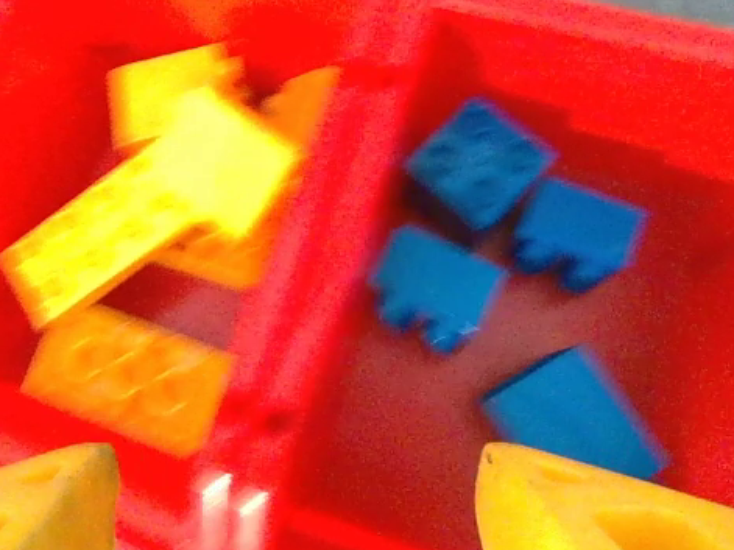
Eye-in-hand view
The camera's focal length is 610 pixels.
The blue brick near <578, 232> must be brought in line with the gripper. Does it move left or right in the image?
left

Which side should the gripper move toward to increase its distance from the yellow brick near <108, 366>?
right

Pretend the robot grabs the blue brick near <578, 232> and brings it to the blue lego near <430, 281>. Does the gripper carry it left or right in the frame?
left

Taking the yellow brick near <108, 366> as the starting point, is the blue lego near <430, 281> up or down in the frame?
up

